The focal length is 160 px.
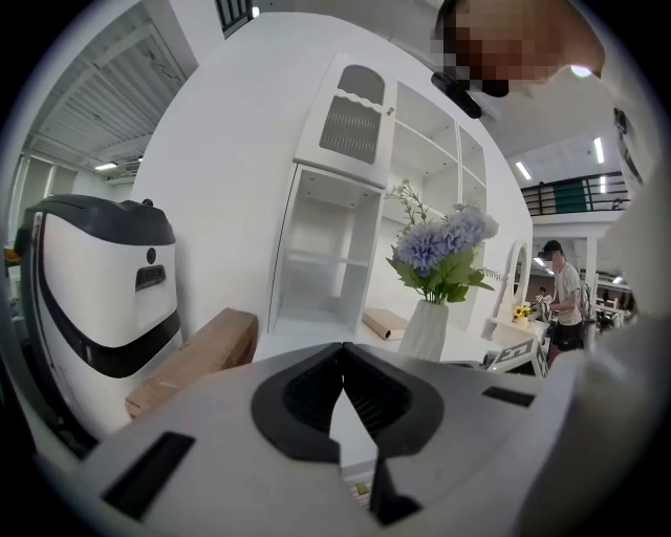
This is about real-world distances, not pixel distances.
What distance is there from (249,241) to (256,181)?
0.279m

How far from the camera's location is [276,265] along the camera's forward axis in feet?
1.346

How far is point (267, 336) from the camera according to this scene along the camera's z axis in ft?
1.343

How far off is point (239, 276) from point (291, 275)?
0.251 meters

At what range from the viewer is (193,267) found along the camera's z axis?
1.979 feet

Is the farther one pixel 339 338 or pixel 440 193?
pixel 440 193

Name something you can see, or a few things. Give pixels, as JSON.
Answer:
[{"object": "white-and-black machine", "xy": [100, 295]}]

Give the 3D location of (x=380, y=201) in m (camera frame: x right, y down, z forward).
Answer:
(0.132, -0.207, 0.473)

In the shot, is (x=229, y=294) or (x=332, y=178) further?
(x=229, y=294)

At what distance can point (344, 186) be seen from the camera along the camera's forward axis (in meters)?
0.472

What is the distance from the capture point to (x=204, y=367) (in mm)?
293

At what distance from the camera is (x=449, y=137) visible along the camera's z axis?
602 millimetres

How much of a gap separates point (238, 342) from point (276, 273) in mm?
303

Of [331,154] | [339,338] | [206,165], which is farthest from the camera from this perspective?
[206,165]

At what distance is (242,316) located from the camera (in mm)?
638

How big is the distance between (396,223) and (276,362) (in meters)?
0.840

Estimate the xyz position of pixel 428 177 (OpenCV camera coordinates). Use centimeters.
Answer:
(50.7, -50.6, 75.7)

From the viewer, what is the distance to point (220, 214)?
1.998 feet
